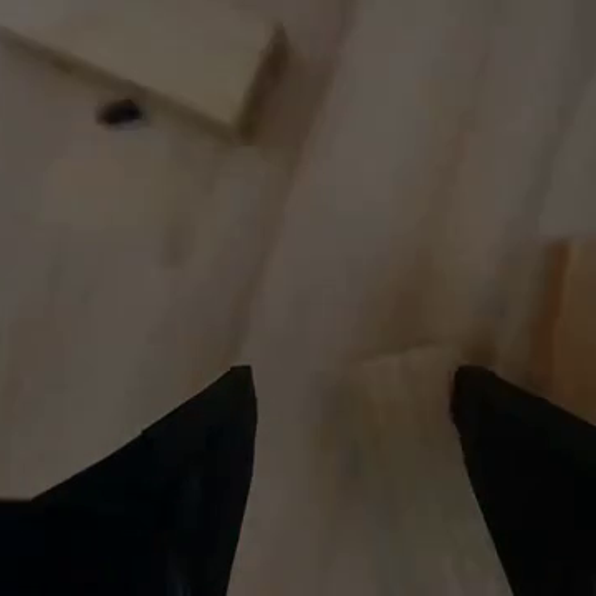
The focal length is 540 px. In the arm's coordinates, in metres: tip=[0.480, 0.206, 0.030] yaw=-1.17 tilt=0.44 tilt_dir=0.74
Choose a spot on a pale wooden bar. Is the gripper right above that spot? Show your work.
Pale wooden bar: pixel (409, 398)
Going straight down, the gripper lands at: (367, 389)
Gap right in the image: about 0.010 m
Gap up in the image: about -0.002 m
Image right, in the arm's axes = (cos(yaw), sin(yaw)) = (cos(-1.17), sin(-1.17)) = (0.390, -0.921)
Image up, in the arm's axes = (-sin(yaw), cos(yaw)) = (0.921, 0.390)
Move = gap right * image right + gap up * image up = 0.010 * (0.390, -0.921) + (-0.002) * (0.921, 0.390) = (0.002, -0.010) m
New position = tip + move = (0.480, 0.206) + (0.002, -0.010) = (0.482, 0.196) m
Distance to move = sqrt(0.002^2 + (-0.010)^2) = 0.010 m
Lined up (within 0.02 m)? 0.010 < 0.02, so yes
